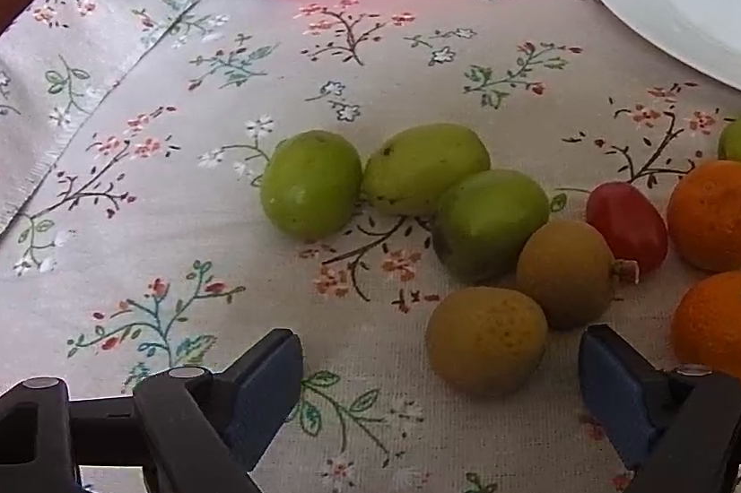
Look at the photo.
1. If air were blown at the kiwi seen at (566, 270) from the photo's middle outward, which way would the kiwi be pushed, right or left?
right
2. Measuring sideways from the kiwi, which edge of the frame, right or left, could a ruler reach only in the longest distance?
left
